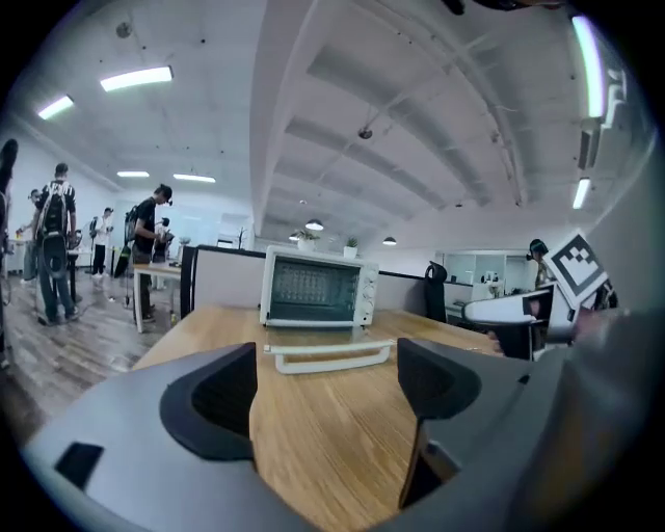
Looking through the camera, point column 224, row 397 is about 57mm away.
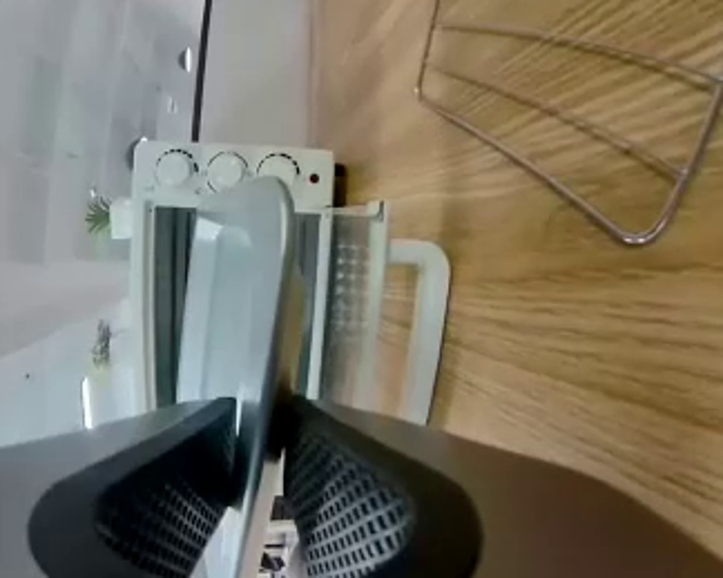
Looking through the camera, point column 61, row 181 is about 3059mm away.
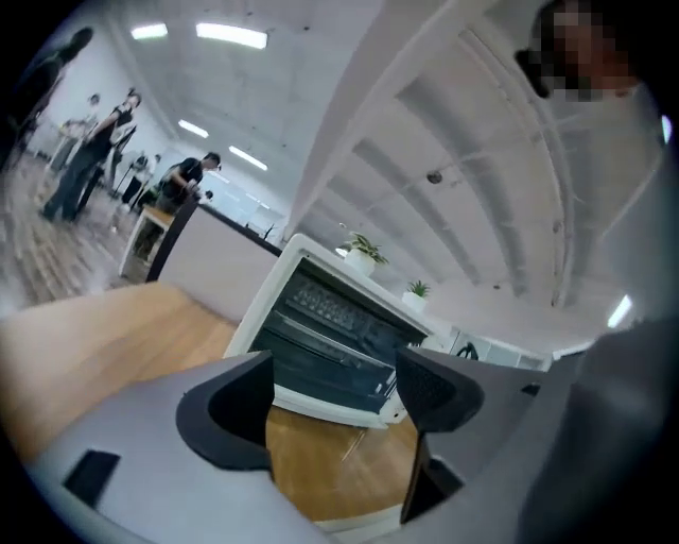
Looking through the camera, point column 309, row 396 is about 245mm away.
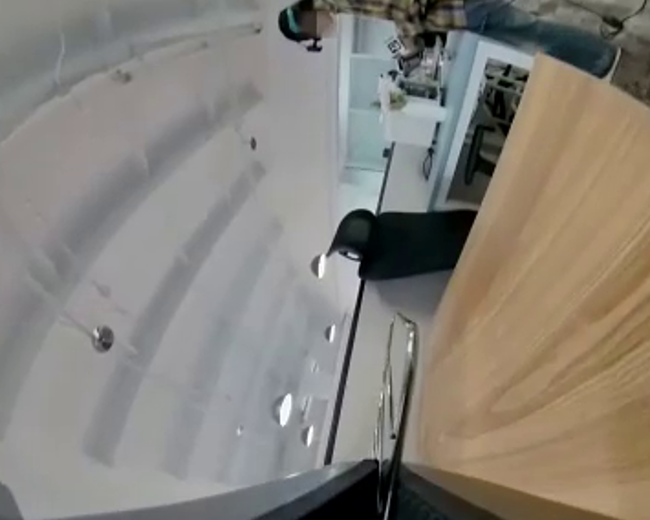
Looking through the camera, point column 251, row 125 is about 5061mm away.
